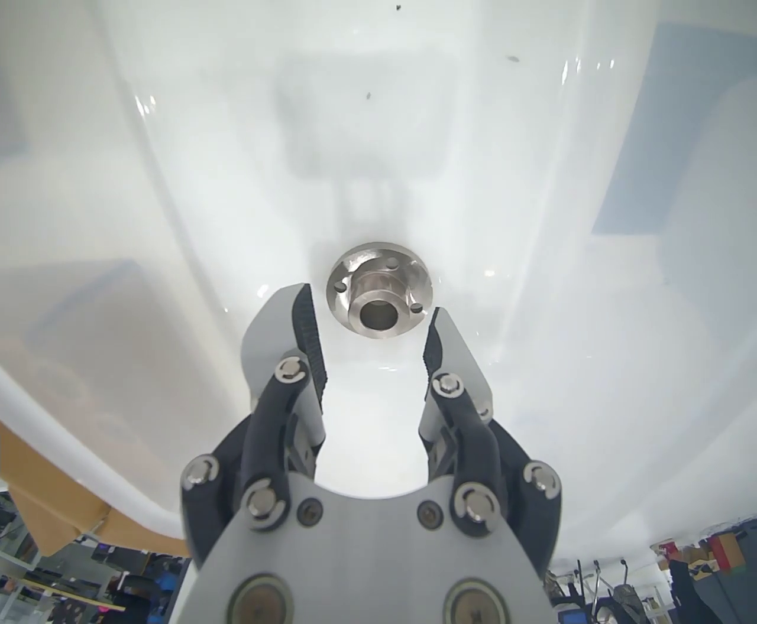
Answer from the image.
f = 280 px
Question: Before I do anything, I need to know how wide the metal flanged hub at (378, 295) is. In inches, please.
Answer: Looks like 2in.

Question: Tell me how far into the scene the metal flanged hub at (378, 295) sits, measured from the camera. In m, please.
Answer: Approximately 0.13m.

